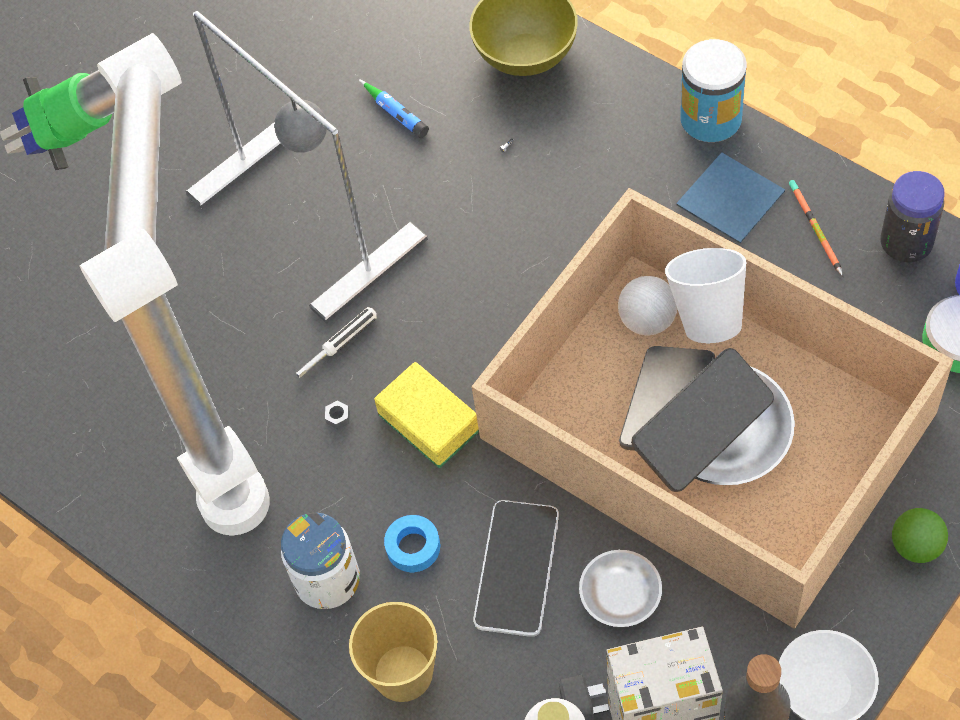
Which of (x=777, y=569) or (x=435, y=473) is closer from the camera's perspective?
(x=777, y=569)

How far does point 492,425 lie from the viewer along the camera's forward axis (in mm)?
1917

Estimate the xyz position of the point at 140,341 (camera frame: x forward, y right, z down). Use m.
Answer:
(1.602, -0.306, -0.017)

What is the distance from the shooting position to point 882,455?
1792mm

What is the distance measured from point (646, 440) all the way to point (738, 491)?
14.5 centimetres

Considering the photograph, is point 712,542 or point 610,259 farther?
point 610,259

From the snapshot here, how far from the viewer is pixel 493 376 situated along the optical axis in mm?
1876

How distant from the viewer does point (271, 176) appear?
216.8cm

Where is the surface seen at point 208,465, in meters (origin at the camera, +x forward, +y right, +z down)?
(1.818, -0.277, 0.108)

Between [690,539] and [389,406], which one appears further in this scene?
[389,406]

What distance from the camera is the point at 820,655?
181.1cm

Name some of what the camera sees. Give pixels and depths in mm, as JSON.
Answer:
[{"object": "cup", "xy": [709, 292], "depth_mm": 1868}, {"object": "nut", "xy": [334, 409], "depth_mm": 1996}]

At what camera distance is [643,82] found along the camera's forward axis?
219.5 cm

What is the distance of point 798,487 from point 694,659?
1.056 feet

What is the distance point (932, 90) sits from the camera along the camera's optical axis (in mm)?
3163

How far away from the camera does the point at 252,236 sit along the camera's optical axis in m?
2.13

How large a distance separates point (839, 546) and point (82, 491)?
0.82m

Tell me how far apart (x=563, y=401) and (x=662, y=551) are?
0.21 meters
